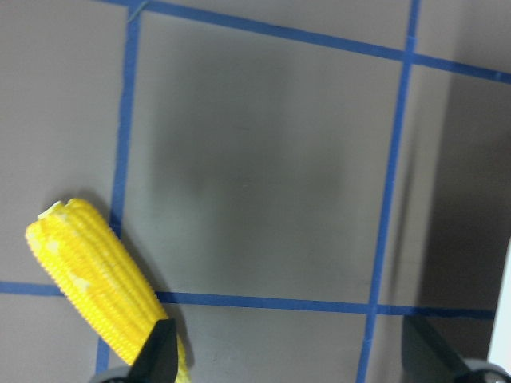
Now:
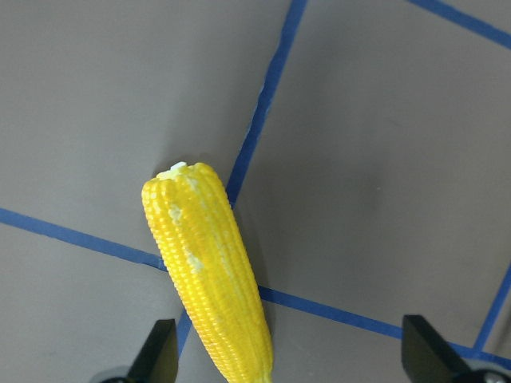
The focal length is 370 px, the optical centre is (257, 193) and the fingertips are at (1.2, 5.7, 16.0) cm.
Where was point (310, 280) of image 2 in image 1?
[205, 277]
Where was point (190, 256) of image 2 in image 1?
[75, 278]
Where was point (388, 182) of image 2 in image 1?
[251, 178]
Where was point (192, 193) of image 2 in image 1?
[64, 226]
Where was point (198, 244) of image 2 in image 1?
[79, 267]
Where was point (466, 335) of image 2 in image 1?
[359, 293]
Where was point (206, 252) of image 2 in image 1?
[89, 272]
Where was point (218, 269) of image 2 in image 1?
[104, 284]
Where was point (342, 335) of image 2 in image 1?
[250, 318]
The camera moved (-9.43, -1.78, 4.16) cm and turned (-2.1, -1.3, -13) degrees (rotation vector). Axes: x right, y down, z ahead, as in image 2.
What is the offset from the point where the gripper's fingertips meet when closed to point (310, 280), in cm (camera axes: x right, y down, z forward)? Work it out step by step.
Match in image 1: (205, 277)
Lens distortion: small
With the camera's turn undone = (205, 277) rotated by (2.1, 1.3, 13) degrees = (198, 250)
Parallax in x = 198 - 310 = -112 px
Pixels from centre = 198 - 257 = -59 px
Depth = (focal length * move right - pixels from centre * move ahead) / parallax = (370 * (-9.43) - (-59) * 4.16) / (-112) = (-3489.1 - (-245.44)) / (-112) = -3243.66 / (-112) = 29.0 cm
Right of the camera = (x - centre x) * depth / focal length = (310 - 257) * 29.0 / 370 = 4.2 cm
Down from the camera = (y - centre y) * depth / focal length = (280 - 193) * 29.0 / 370 = 6.8 cm
Offset = (right, down, depth) - fingertips = (4.2, 6.8, 29.0) - (1.2, 5.7, 16.0) = (3.0, 1.1, 13.0) cm
Is that point where the fingertips would close? no
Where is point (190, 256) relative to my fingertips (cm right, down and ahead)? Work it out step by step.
Match in image 1: (75, 278)
Lens distortion: small
With the camera's turn undone = (75, 278) rotated by (2.1, 1.3, 13) degrees = (74, 222)
Parallax in x = 74 - 190 = -116 px
Pixels from centre = 74 - 257 = -183 px
Depth = (focal length * move right - pixels from centre * move ahead) / parallax = (370 * (-9.43) - (-183) * 4.16) / (-116) = (-3489.1 - (-761.28)) / (-116) = -2727.82 / (-116) = 23.5 cm
Right of the camera = (x - centre x) * depth / focal length = (190 - 257) * 23.5 / 370 = -4.3 cm
Down from the camera = (y - centre y) * depth / focal length = (256 - 193) * 23.5 / 370 = 4.0 cm
Offset = (right, down, depth) - fingertips = (-4.3, 4.0, 23.5) - (1.2, 5.7, 16.0) = (-5.5, -1.7, 7.5) cm
Is that point where the fingertips would close? no
